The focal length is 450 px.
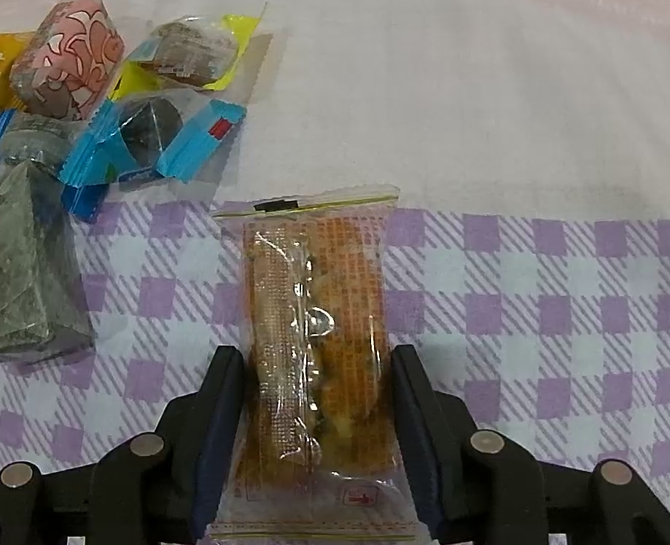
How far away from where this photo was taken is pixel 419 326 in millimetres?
118

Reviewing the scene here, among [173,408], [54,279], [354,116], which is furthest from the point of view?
[354,116]

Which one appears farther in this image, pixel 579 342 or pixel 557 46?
pixel 557 46

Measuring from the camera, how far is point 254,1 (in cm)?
15.0

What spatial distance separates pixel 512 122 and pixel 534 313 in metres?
0.06

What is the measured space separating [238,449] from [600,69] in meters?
0.18

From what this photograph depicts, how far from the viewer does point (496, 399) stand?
113 millimetres

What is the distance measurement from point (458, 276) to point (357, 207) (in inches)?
1.33

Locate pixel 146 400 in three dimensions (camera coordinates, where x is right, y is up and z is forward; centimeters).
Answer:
(-5.2, -3.6, 11.3)

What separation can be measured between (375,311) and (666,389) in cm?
9.8

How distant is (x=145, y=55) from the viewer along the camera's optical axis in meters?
0.12

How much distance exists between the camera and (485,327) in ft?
0.39

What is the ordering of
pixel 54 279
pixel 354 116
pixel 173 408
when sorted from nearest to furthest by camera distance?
1. pixel 173 408
2. pixel 54 279
3. pixel 354 116

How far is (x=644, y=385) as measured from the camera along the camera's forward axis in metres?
0.11

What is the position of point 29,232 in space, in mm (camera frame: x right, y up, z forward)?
(-85, 10, 104)

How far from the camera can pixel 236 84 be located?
0.14 meters

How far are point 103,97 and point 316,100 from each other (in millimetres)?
81

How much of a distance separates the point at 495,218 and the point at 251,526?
109 millimetres

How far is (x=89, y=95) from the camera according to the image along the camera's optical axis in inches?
5.22

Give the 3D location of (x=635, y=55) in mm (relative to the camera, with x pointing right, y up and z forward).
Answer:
(130, 88, 143)

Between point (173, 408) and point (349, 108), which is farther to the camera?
point (349, 108)

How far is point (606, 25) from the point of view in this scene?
0.15m

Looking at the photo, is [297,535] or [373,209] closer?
[297,535]
